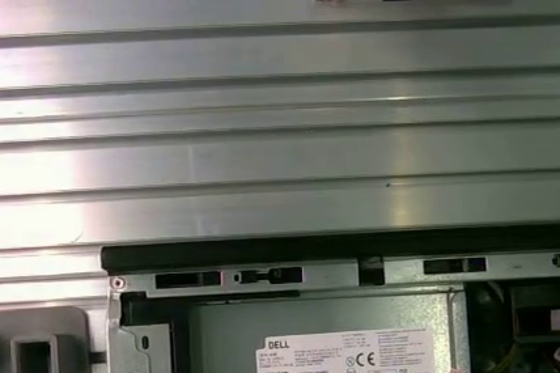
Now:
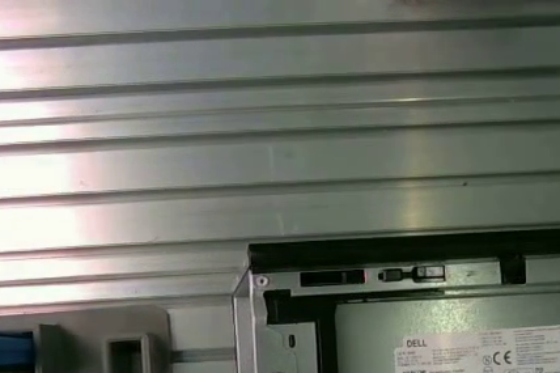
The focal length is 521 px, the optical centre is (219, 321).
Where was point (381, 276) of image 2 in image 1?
[237, 278]
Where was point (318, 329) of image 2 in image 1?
[172, 330]
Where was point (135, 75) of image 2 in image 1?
[56, 77]
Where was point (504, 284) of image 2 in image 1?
[362, 286]
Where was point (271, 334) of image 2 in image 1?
[124, 336]
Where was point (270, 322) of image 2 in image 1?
[123, 324]
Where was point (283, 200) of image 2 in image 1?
[202, 202]
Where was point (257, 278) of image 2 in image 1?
[112, 280]
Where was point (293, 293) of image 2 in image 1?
[149, 295]
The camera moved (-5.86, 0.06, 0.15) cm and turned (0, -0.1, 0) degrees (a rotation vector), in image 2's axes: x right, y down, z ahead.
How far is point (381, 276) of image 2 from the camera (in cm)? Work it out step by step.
Same point in image 1: (237, 278)
Lens distortion: small
Without the rotation = (237, 278) rotated by (0, 0.1, 0) degrees = (238, 278)
Disparity in x = 238 − 381 = -143 px
Pixels from centre = 238 − 219 = 19 px
Depth = (focal length × move right − pixels from centre × move ahead) / disparity = (521 × (-5.86) − 19 × 0.15) / (-143) = (-3053.06 − 2.85) / (-143) = -3055.91 / (-143) = 21.4 cm
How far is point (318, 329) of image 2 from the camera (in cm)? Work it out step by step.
Same point in image 1: (172, 330)
Lens distortion: small
Without the rotation = (172, 330) rotated by (0, 0.1, 0) degrees = (173, 330)
Disparity in x = 173 − 318 = -145 px
Pixels from centre = 173 − 219 = -46 px
Depth = (focal length × move right − pixels from centre × move ahead) / disparity = (521 × (-5.86) − (-46) × 0.15) / (-145) = (-3053.06 − (-6.9)) / (-145) = -3046.16 / (-145) = 21.0 cm
